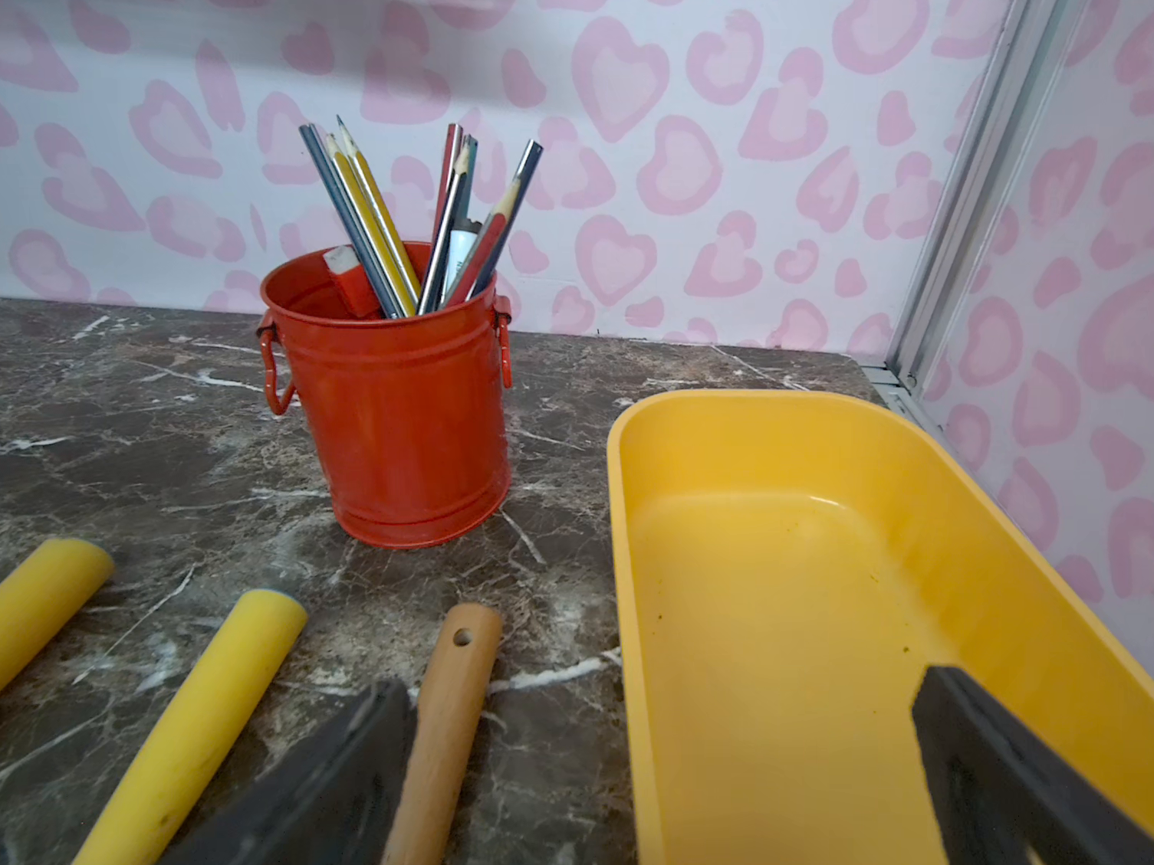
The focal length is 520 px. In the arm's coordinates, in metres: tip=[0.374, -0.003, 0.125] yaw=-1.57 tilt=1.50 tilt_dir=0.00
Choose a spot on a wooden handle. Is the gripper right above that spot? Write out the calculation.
Wooden handle: at (455, 685)
Where the gripper would land: (657, 840)
Offset right in the picture ≈ -0.068 m
Offset up in the picture ≈ 0.055 m
Picture right, in the arm's axes = (cos(yaw), sin(yaw)) = (cos(-1.57), sin(-1.57)) = (0.001, -1.000)
Picture up, in the arm's axes = (-sin(yaw), cos(yaw)) = (1.000, 0.001)
Move = offset right · picture right + offset up · picture up = -0.068 · (0.001, -1.000) + 0.055 · (1.000, 0.001) = (0.055, 0.068) m
Goal = tip + move = (0.374, -0.003) + (0.055, 0.068) = (0.429, 0.065) m
Length of the move = √(0.055² + 0.068²) = 0.087 m
Lined up (within 0.02 m)? 0.087 ≥ 0.02, so no
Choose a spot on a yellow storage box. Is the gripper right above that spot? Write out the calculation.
Yellow storage box: at (823, 563)
Where the gripper would land: (657, 840)
Offset right in the picture ≈ 0.093 m
Offset up in the picture ≈ 0.145 m
Picture right, in the arm's axes = (cos(yaw), sin(yaw)) = (cos(-1.57), sin(-1.57)) = (0.001, -1.000)
Picture up, in the arm's axes = (-sin(yaw), cos(yaw)) = (1.000, 0.001)
Move = offset right · picture right + offset up · picture up = 0.093 · (0.001, -1.000) + 0.145 · (1.000, 0.001) = (0.145, -0.093) m
Goal = tip + move = (0.374, -0.003) + (0.145, -0.093) = (0.519, -0.096) m
Length of the move = √(0.145² + (-0.093)²) = 0.172 m
Lined up (within 0.02 m)? 0.172 ≥ 0.02, so no
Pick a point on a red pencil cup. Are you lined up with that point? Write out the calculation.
Red pencil cup: at (399, 391)
Where the gripper would land: (657, 840)
Offset right in the picture ≈ -0.110 m
Offset up in the picture ≈ 0.134 m
Picture right, in the arm's axes = (cos(yaw), sin(yaw)) = (cos(-1.57), sin(-1.57)) = (0.001, -1.000)
Picture up, in the arm's axes = (-sin(yaw), cos(yaw)) = (1.000, 0.001)
Move = offset right · picture right + offset up · picture up = -0.110 · (0.001, -1.000) + 0.134 · (1.000, 0.001) = (0.134, 0.110) m
Goal = tip + move = (0.374, -0.003) + (0.134, 0.110) = (0.508, 0.107) m
Length of the move = √(0.134² + 0.110²) = 0.173 m
Lined up (within 0.02 m)? 0.173 ≥ 0.02, so no
